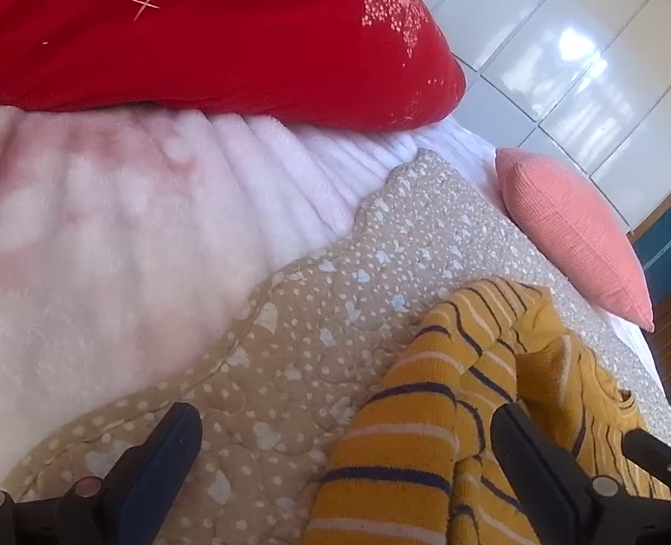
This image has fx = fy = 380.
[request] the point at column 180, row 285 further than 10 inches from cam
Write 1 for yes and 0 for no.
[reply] 0
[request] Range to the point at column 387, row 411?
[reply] 14.1 centimeters.
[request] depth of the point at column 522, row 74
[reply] 171.9 centimeters.
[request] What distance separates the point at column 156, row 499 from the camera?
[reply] 7.3 centimeters.
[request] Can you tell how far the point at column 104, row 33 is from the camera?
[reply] 16.4 centimeters.
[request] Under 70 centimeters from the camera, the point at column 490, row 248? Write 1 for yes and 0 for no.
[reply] 1
